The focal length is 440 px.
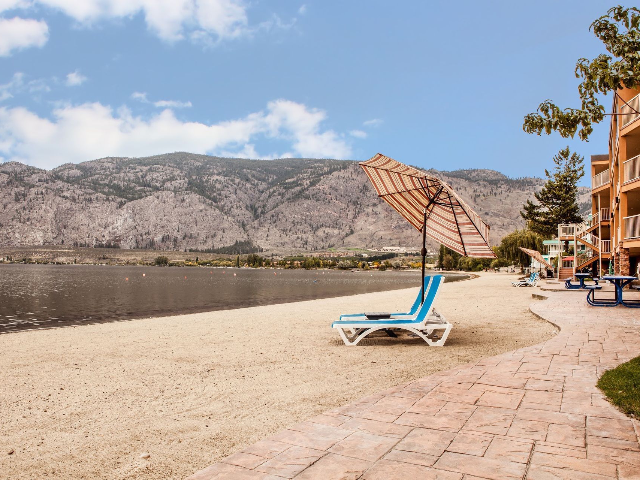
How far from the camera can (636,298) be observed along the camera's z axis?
1480 centimetres

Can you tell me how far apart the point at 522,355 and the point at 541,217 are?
38749mm

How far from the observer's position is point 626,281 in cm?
1719

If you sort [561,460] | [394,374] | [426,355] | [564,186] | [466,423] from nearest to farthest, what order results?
[561,460] < [466,423] < [394,374] < [426,355] < [564,186]

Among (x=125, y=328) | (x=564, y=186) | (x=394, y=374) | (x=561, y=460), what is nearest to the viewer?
(x=561, y=460)

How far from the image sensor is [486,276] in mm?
51679

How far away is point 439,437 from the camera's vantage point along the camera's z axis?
10.0 ft

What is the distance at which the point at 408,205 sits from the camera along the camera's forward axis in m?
8.95

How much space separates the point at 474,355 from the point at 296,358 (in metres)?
2.60

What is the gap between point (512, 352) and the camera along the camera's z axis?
6213 mm

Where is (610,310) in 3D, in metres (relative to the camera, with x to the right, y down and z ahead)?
(7.48, 1.82, 11.46)

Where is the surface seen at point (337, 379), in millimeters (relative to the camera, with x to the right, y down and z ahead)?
(198, 1644, 5137)

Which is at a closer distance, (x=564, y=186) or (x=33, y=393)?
(x=33, y=393)

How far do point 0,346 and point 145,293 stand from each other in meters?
22.8

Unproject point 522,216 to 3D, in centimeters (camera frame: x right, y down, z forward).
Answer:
(1898, -225, 4141)

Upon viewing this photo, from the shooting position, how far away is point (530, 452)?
281 centimetres

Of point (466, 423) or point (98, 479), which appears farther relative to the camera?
point (466, 423)

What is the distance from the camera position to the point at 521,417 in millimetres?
3499

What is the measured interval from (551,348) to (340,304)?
1160cm

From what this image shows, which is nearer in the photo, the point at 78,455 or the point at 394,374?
the point at 78,455

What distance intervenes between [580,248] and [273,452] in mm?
52113

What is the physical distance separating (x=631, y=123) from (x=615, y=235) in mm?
7049

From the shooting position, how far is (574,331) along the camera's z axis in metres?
7.93
